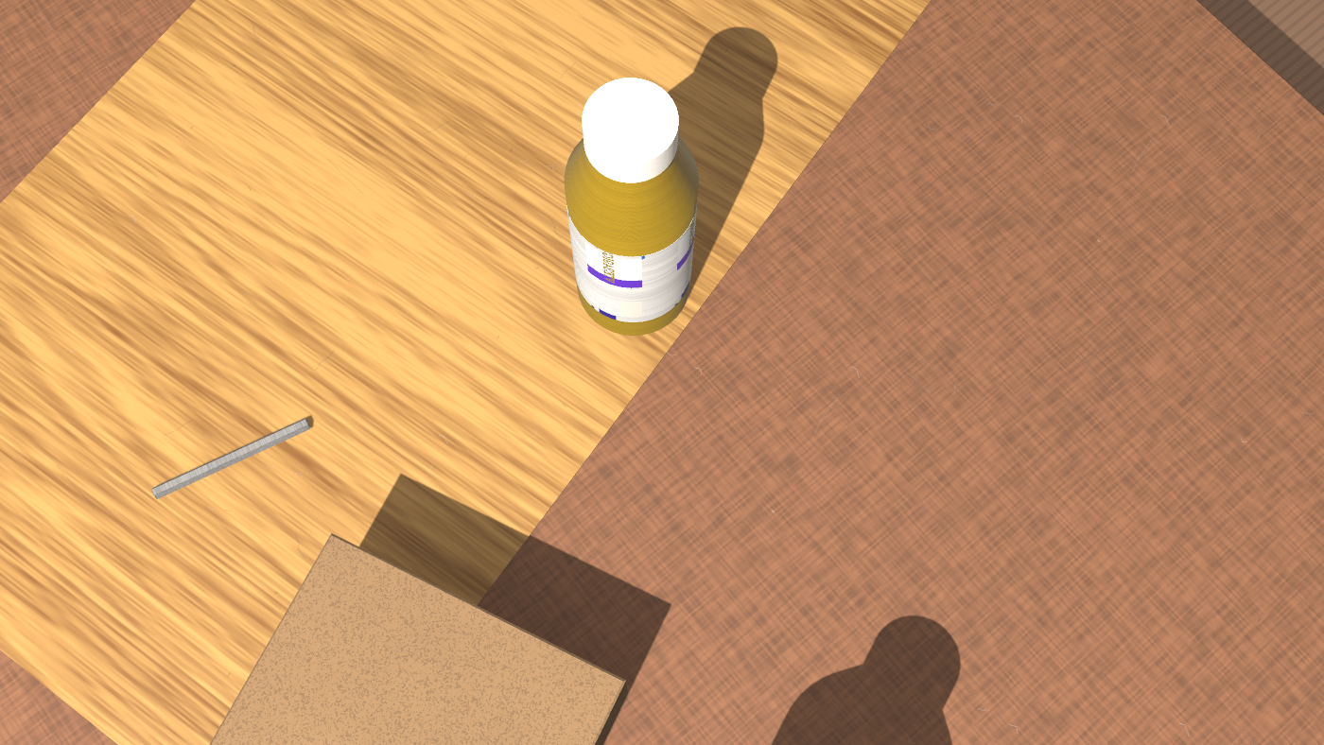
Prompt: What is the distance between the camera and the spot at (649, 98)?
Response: about 41.5 cm

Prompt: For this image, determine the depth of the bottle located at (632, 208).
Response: about 43.1 cm

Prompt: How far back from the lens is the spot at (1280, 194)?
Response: about 55.3 cm

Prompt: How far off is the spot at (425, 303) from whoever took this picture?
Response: about 53.2 cm

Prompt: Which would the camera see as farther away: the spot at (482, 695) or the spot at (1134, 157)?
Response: the spot at (1134, 157)

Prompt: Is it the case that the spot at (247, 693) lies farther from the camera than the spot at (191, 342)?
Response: nope

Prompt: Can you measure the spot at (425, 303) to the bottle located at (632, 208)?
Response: about 13.4 cm

